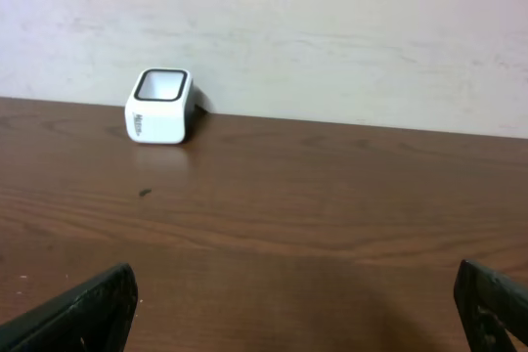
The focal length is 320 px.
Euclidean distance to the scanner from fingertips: 44.0 cm.
